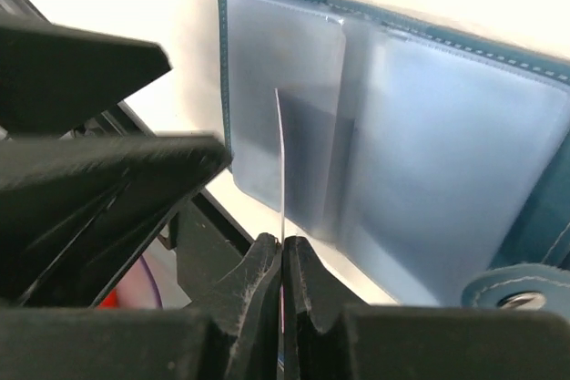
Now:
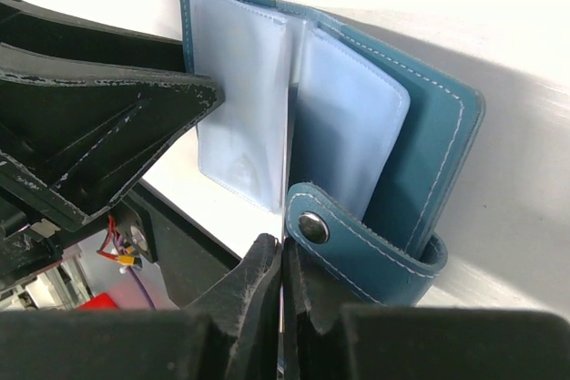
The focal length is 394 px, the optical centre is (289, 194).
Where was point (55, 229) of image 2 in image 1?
hidden
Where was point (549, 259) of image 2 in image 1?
out of view
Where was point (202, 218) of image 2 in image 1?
hidden
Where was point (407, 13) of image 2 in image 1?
out of view
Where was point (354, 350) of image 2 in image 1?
on the gripper
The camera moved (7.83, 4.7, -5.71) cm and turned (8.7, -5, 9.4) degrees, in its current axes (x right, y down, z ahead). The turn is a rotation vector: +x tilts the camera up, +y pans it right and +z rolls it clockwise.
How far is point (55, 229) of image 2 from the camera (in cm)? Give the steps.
Same point in image 1: hidden, so can't triangulate
Depth by eye: about 16.1 cm
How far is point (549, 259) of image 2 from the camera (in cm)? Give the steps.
Same point in image 1: out of view, so can't triangulate
Depth by eye: about 12.1 cm
